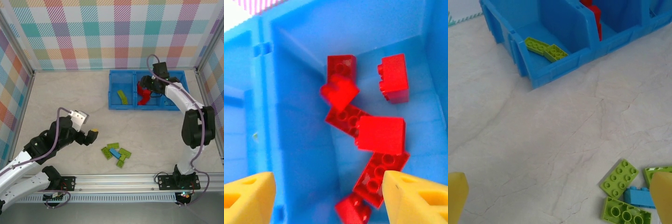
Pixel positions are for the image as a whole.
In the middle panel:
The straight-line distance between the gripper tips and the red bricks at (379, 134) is 9 centimeters.
